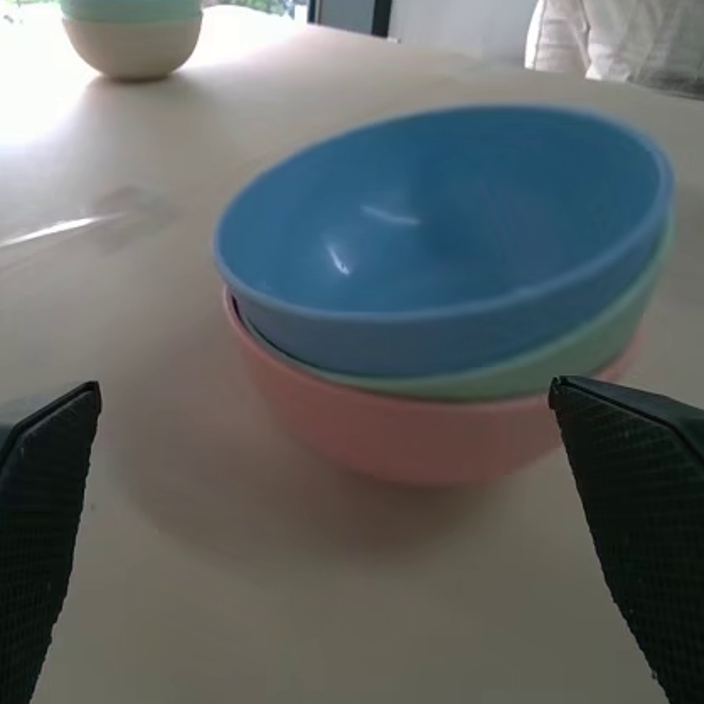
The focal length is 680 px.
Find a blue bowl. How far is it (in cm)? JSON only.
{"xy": [428, 243], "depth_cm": 26.5}
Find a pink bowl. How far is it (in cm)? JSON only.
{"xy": [418, 442], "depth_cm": 17.6}
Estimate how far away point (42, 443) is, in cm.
7.9
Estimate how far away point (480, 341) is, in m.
0.16
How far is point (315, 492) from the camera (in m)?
0.22
